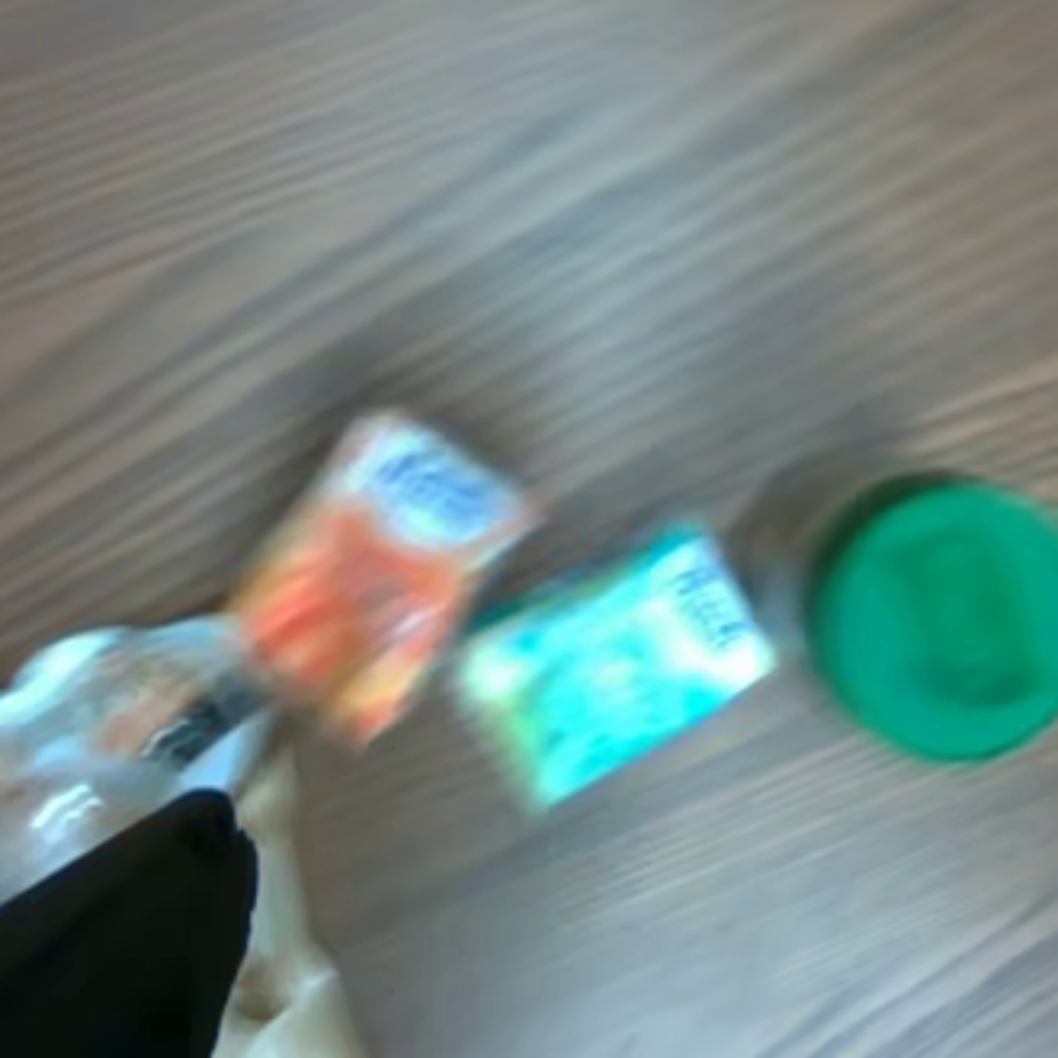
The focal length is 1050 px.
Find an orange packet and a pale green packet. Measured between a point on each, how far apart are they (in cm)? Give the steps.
Orange packet: pixel (354, 594), depth ≈ 26.8 cm
Pale green packet: pixel (633, 646), depth ≈ 27.9 cm
Difference in the image plane ≈ 7.3 cm
Depth difference = 27.9 − 26.8 = 1.1 cm
Straight-line distance = √(difference in the image plane² + depth difference²) = √(7.3² + 1.1²) = 7.4 cm
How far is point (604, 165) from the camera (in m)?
0.295
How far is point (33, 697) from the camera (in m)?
0.263
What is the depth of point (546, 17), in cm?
28.9
